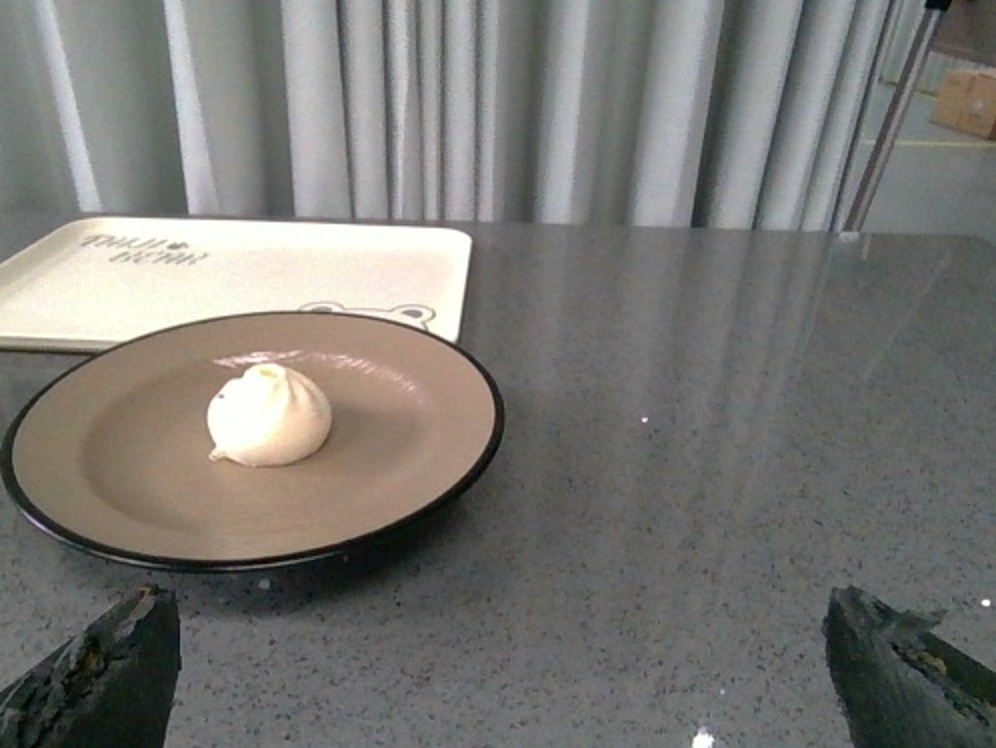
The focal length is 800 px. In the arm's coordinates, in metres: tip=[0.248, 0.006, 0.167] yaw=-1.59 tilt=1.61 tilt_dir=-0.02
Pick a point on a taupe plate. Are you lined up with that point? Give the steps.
Taupe plate: pixel (107, 469)
Spot straight below the gripper: below the picture
Gap right in the picture ~ -0.154 m
Gap up in the picture ~ 0.231 m
Picture right, in the arm's axes = (cos(yaw), sin(yaw)) = (cos(-1.59), sin(-1.59)) = (-0.019, -1.000)
Picture up, in the arm's axes = (-sin(yaw), cos(yaw)) = (1.000, -0.019)
Move = gap right * picture right + gap up * picture up = -0.154 * (-0.019, -1.000) + 0.231 * (1.000, -0.019) = (0.234, 0.150) m
Target = tip + move = (0.248, 0.006) + (0.234, 0.150) = (0.482, 0.156) m
Distance to move = sqrt(0.234**2 + 0.150**2) = 0.278 m
Lined up (within 0.02 m)? 0.278 >= 0.02, so no
